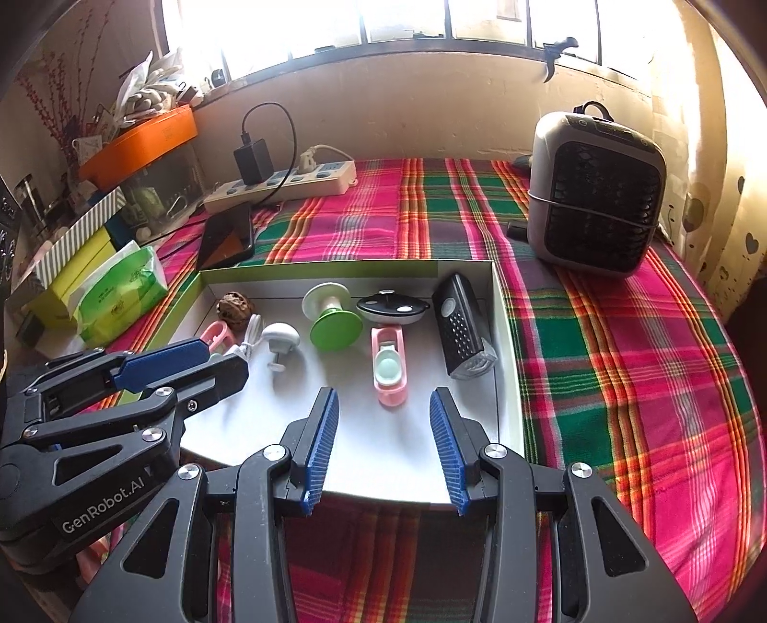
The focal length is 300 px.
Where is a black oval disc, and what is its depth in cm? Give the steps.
Pixel: (392, 307)
Edge pixels: (357, 307), (429, 307)
Size in pixels = 429 - 357 = 72 px
Real size ≈ 4.6 cm
Depth = focal length × real size / size in pixels = 300 × 4.6 / 72 = 19.2 cm
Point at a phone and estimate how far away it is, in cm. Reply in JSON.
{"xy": [228, 235], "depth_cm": 31.7}
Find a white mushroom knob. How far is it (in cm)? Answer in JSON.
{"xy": [281, 336], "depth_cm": 17.9}
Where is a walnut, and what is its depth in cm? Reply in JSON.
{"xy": [233, 307], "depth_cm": 19.9}
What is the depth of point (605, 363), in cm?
15.6
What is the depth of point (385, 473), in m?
0.137
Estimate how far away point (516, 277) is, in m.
0.222
